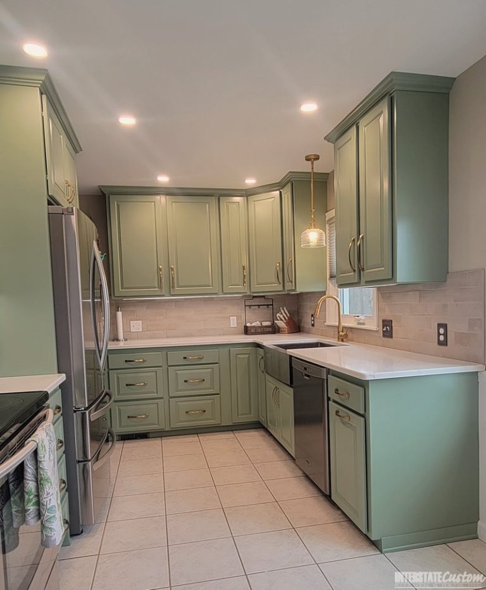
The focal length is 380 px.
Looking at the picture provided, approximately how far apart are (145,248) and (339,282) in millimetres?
1988

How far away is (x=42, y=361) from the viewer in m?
2.00

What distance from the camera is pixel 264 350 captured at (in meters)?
3.48

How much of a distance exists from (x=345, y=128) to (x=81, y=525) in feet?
9.44

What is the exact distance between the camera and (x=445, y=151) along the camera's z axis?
2.12m

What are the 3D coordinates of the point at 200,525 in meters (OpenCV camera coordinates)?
(-0.24, 1.29, 2.15)

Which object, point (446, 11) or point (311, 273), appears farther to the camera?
point (311, 273)

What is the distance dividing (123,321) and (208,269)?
3.53ft

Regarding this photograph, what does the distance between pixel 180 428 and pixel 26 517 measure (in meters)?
2.46

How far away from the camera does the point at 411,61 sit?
1.90 meters

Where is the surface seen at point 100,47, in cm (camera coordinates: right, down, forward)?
(-63, -109, 169)

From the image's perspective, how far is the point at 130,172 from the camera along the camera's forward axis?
131 inches

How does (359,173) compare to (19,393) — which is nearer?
(19,393)

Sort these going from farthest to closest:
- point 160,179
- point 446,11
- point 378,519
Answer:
point 160,179, point 378,519, point 446,11

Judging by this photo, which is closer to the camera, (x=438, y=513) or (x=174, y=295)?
(x=438, y=513)

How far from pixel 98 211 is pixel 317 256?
7.54 ft

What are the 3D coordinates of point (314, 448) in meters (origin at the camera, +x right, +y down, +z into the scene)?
(0.45, 0.96, 2.40)

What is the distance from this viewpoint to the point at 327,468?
2252 millimetres

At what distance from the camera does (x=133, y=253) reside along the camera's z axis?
3.77m

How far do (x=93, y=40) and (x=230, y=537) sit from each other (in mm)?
2473

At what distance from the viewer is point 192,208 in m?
3.90

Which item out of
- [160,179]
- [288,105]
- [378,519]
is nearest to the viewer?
[378,519]

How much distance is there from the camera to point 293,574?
1738 mm
